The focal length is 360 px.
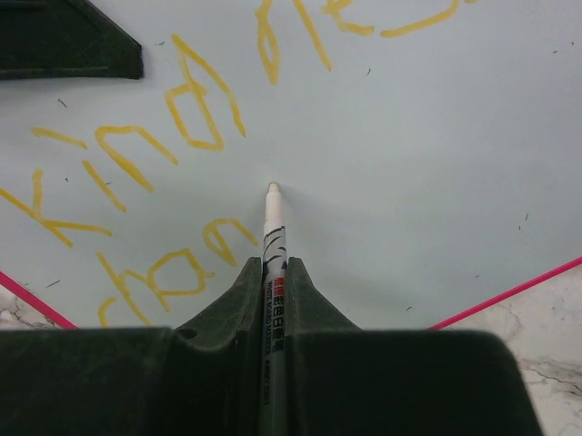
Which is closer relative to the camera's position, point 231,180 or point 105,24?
point 105,24

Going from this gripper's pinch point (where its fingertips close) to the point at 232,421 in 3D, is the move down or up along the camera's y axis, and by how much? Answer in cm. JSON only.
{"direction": "down", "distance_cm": 2.1}

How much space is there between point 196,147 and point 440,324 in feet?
0.692

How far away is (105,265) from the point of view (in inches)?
7.61

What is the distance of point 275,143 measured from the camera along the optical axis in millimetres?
173

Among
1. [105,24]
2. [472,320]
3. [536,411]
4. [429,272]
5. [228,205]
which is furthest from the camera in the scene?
[472,320]

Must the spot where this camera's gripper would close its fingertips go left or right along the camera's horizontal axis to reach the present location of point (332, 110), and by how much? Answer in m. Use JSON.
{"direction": "right", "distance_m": 0.024}

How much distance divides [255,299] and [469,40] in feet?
0.492

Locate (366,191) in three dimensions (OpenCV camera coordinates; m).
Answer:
(0.040, -0.016, 0.193)

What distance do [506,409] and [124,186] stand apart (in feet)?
0.581

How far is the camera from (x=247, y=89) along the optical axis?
0.520ft

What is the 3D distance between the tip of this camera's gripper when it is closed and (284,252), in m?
0.007

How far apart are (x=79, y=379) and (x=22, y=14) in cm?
15.3

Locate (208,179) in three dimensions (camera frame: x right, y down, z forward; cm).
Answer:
(-4.2, -2.0, 17.7)

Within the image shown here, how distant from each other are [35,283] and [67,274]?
19 mm

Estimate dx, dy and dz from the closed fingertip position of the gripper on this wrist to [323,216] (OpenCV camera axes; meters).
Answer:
(0.023, -0.022, 0.049)

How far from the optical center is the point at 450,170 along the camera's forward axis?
0.194 meters

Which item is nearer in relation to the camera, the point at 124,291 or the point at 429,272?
the point at 124,291

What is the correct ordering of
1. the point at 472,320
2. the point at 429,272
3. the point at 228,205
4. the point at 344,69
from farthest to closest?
the point at 472,320, the point at 429,272, the point at 228,205, the point at 344,69

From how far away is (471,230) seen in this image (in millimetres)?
218

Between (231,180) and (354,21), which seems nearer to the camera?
(354,21)

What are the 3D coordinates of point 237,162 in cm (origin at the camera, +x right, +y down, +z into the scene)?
(-2.7, -2.8, 17.5)

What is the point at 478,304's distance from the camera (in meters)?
0.255

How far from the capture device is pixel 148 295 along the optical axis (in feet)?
0.682

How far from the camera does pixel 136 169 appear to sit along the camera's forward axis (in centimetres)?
16.9

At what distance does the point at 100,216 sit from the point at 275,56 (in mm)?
116

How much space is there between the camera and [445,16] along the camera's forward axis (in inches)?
6.08
